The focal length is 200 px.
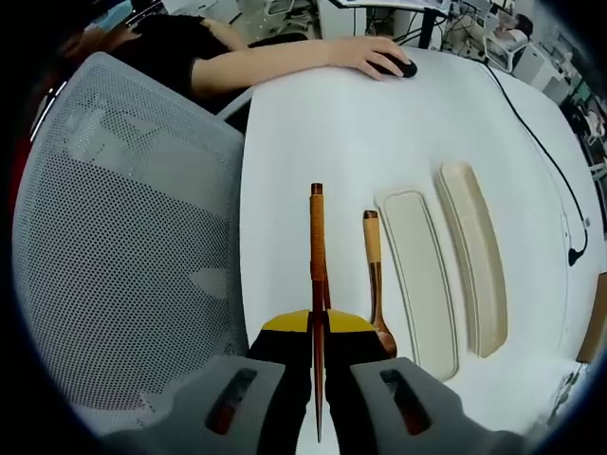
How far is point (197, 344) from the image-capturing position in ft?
0.58

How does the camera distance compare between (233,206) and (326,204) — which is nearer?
(326,204)

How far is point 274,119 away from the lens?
0.27 m

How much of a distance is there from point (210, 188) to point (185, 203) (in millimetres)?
42

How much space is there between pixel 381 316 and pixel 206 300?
0.20m

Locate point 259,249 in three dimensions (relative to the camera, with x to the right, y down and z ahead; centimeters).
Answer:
(-6.1, 3.2, 21.9)

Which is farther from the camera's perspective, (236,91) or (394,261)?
(236,91)

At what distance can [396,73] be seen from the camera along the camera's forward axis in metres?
0.25

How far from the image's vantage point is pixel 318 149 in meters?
0.24

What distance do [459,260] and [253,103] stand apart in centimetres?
37.6

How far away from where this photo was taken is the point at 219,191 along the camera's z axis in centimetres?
24.5

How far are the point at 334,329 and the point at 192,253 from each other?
19.3cm

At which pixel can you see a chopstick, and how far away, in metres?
(317, 276), 0.124 metres

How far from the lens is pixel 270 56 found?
0.26m

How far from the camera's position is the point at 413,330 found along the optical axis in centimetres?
17.0

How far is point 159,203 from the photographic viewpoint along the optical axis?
16.8 centimetres

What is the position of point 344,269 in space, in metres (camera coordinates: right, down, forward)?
(0.032, 0.049, 0.200)

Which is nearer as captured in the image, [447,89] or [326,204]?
[326,204]
